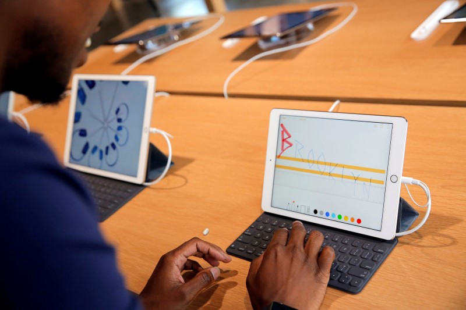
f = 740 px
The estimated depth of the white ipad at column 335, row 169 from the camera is 1.2 m.
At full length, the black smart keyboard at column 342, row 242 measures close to 0.2 m.
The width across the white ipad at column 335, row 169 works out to 0.2 m.
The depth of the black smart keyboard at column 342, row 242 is 1.2 m.
